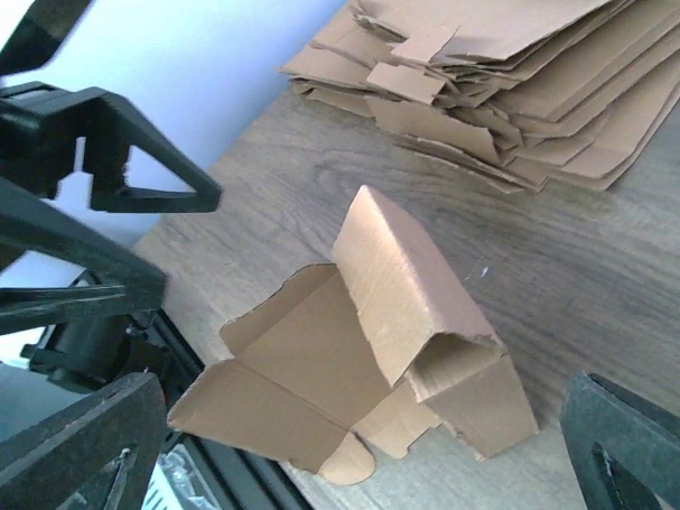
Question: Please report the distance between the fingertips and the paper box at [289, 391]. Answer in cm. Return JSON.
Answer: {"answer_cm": 23}

